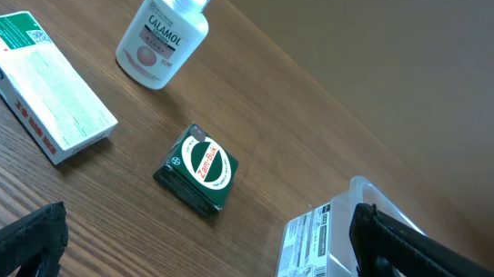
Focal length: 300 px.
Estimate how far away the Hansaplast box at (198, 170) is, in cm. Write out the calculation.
Physical size ≈ 6.4 cm
Edge pixels: (171, 148), (228, 194)
Size in pixels = √((228 - 171)² + (194 - 148)²) = 73 px
Distance = focal length · physical size / size in pixels = 300 · 6.4 / 73 = 26.3 cm
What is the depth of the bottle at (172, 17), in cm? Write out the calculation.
Physical size ≈ 6.2 cm
Edge pixels: (144, 0), (204, 36)
Size in pixels = √((204 - 144)² + (36 - 0)²) = 70 px
Distance = focal length · physical size / size in pixels = 300 · 6.2 / 70 = 26.6 cm
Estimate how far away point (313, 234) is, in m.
0.26
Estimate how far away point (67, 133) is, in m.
0.20
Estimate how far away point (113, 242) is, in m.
0.21
